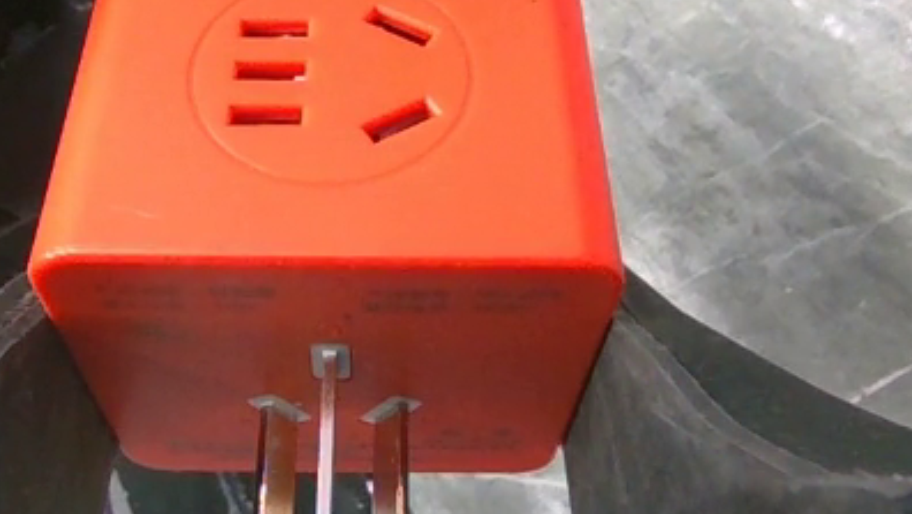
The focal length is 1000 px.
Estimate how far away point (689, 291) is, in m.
0.301
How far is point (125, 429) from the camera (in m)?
0.122
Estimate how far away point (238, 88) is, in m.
0.108
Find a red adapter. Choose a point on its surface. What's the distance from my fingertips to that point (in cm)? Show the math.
Where the fingertips would meet: pixel (343, 248), depth ≈ 14.9 cm
Red adapter: pixel (325, 247), depth ≈ 9.7 cm
Ahead = object depth - fingertip depth = 9.7 - 14.9 = -5.2 cm
Right of the fingertips ≈ 0.0 cm
Down from the fingertips ≈ -0.7 cm
Straight-line distance = √(ahead² + right² + down²) = √((-5.2)² + 0.0² + (-0.7)²) = 5.2 cm
